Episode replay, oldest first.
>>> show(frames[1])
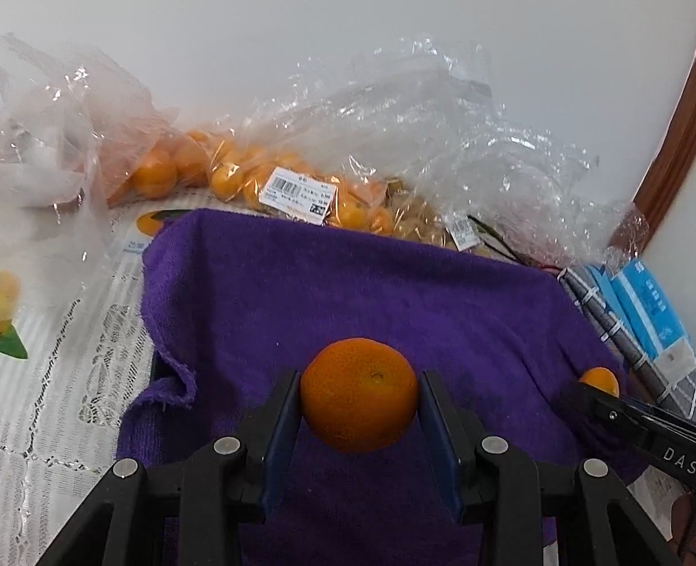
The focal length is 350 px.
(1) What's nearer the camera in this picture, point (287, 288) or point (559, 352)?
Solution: Point (287, 288).
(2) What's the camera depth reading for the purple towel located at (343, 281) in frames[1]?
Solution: Somewhere near 0.236 m.
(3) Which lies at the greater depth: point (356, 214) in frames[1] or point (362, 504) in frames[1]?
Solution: Point (356, 214) in frames[1] is more distant.
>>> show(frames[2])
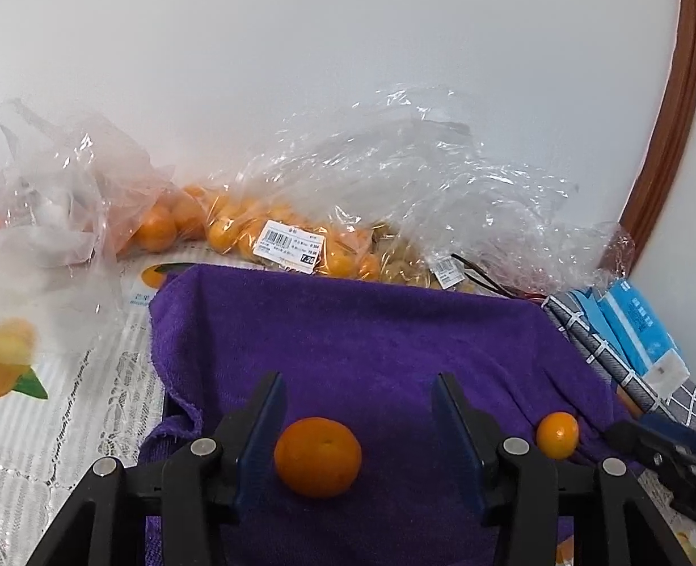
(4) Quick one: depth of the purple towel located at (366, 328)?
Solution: Estimated at 0.267 m.
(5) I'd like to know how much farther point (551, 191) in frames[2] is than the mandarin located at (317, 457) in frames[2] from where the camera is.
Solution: It's 0.227 m farther away.
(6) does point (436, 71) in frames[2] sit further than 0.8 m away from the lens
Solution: no
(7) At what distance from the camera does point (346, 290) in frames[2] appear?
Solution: 0.260 m or so.
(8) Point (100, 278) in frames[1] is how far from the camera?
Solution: 0.174 m, roughly.
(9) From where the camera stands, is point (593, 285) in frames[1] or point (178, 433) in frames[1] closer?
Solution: Point (178, 433) in frames[1] is the nearer one.
